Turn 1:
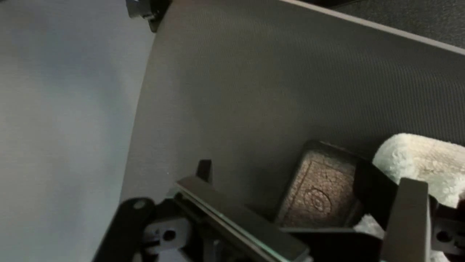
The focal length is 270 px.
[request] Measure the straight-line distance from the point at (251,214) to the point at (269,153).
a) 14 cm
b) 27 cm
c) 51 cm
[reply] a)
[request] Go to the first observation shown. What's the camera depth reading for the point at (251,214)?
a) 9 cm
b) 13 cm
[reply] a)
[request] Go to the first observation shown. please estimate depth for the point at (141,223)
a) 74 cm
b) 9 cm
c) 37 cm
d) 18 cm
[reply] b)
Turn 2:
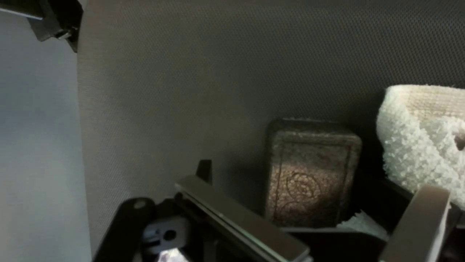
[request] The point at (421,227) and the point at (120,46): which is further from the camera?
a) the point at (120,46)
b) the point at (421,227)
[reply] a)
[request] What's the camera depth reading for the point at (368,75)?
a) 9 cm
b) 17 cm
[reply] b)
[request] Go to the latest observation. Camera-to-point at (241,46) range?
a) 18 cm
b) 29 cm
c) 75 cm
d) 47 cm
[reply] a)
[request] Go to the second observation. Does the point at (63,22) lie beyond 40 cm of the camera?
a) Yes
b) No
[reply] b)
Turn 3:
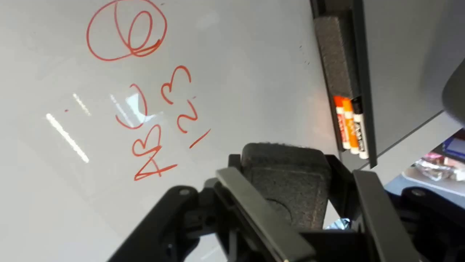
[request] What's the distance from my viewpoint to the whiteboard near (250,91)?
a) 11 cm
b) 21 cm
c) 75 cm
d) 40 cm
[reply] d)
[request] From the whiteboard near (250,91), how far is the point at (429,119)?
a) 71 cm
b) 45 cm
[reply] b)
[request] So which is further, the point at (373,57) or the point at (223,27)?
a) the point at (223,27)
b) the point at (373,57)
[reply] b)
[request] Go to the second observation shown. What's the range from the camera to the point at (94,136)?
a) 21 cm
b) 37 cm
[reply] a)
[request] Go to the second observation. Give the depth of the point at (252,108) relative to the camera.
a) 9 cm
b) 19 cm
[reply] b)
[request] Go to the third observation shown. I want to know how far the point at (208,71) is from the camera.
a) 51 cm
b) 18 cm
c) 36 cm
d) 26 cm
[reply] c)
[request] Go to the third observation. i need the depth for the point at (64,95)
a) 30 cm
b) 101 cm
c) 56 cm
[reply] a)
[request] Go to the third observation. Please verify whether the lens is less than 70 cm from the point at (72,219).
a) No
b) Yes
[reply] b)
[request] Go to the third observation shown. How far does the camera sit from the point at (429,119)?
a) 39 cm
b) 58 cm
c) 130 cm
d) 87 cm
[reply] b)
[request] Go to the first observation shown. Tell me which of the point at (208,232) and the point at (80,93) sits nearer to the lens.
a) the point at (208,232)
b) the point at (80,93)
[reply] a)
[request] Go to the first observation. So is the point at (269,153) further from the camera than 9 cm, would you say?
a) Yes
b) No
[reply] a)
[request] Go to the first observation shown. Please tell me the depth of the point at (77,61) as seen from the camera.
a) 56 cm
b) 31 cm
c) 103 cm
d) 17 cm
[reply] a)
